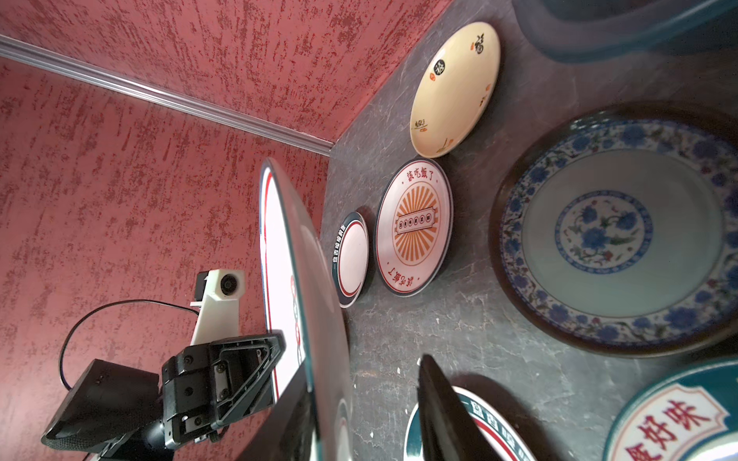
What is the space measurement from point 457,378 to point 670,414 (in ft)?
0.53

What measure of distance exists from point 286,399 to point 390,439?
36.1cm

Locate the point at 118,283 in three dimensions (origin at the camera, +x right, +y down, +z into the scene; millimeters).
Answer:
(-613, 121, 631)

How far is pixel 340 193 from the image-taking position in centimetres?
70.5

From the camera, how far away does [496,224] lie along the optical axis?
24.5 cm

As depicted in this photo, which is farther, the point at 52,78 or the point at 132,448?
the point at 52,78

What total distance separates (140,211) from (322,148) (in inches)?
20.88

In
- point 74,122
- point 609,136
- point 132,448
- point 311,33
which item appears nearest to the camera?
point 609,136

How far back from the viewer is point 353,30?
478mm

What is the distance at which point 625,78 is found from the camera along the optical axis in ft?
0.61

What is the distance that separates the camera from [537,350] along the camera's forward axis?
0.702ft

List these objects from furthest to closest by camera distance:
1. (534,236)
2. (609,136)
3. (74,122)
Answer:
(74,122)
(534,236)
(609,136)

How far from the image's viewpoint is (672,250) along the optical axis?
15.3 centimetres

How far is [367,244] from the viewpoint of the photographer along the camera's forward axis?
19.89 inches

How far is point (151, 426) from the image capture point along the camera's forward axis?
260 mm

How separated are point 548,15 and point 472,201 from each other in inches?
6.55

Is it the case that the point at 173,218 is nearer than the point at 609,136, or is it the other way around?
the point at 609,136

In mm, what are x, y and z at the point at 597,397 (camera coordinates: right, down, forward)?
(149, 102, 178)

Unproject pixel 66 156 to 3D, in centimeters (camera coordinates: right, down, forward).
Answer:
(-73.1, -16.8, 61.1)

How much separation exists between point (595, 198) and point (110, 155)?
37.50 inches

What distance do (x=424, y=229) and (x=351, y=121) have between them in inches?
21.08

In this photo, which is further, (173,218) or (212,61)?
(173,218)

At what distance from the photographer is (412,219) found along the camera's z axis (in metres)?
0.38
